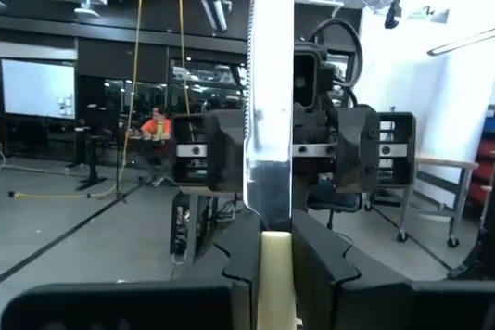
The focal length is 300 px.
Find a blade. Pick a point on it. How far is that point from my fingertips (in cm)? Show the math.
Where the fingertips would meet: at (273, 222), depth: about 11.0 cm
Blade: at (271, 37), depth: about 10.7 cm
Forward = object depth - fingertip depth = 10.7 - 11.0 = -0.3 cm
Right of the fingertips: about -0.1 cm
Down from the fingertips: about -6.6 cm
Total distance = sqrt(forward^2 + right^2 + down^2) = sqrt((-0.3)^2 + (-0.1)^2 + (-6.6)^2) = 6.6 cm
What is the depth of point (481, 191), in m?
3.980
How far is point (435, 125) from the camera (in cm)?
420.1
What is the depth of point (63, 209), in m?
3.358
